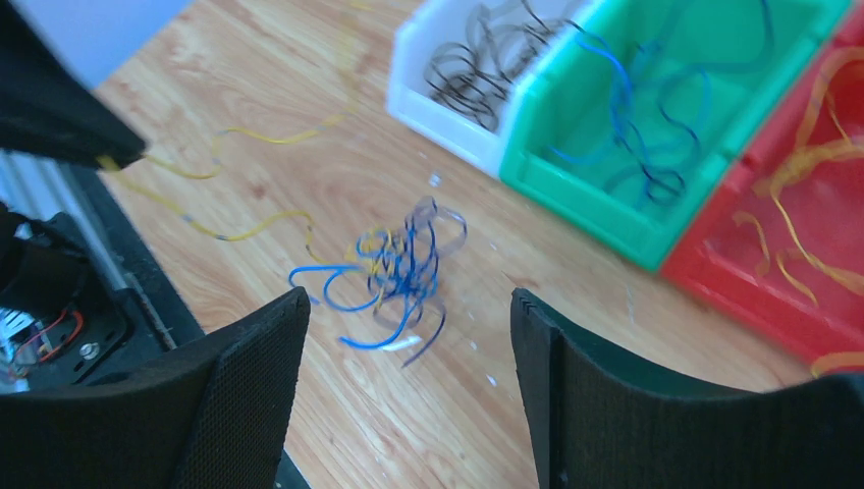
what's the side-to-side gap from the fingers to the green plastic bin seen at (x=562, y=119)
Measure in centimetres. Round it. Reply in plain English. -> The lateral move that lines the hand up with the green plastic bin seen at (x=562, y=119) is 10 centimetres right.
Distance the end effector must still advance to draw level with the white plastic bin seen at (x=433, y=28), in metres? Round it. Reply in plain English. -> The fingertips would draw level with the white plastic bin seen at (x=433, y=28) after a forward move of 0.27 metres.
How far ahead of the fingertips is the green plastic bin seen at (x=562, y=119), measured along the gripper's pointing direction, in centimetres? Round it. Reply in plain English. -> Only counting the approach direction, the green plastic bin seen at (x=562, y=119) is forward of the fingertip plane by 19 centimetres.
